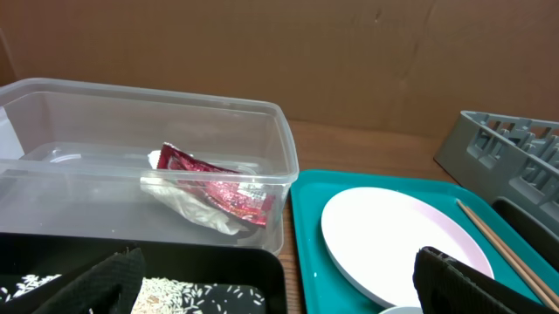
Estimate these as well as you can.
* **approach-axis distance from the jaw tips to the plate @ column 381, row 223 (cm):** 21.7
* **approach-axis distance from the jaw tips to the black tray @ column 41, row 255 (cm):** 10.3
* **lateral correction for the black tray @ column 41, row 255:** left
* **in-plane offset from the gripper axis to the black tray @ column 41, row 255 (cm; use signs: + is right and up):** (-19.9, -10.5)
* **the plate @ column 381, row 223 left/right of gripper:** right
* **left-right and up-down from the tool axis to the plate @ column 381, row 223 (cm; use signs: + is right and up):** (12.9, -16.2)
